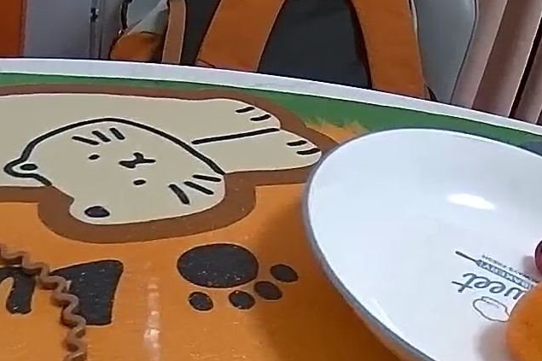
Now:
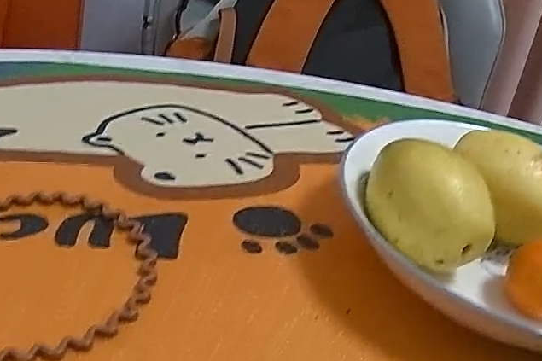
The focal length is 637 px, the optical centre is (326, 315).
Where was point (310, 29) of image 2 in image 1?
[266, 19]
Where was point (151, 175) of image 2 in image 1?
[81, 211]
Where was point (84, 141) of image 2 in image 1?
[7, 171]
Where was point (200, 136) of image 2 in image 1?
[139, 157]
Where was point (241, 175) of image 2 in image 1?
[187, 205]
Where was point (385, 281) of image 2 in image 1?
[362, 337]
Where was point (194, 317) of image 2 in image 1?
out of view
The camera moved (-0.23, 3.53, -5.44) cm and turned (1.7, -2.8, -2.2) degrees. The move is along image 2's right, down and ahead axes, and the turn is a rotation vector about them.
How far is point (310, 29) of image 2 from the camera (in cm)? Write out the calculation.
In image 1: (266, 19)
Lens distortion: too large to triangulate
Depth: about 70.7 cm
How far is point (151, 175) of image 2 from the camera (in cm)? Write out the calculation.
In image 1: (81, 211)
Lens distortion: too large to triangulate
Depth: about 35.8 cm
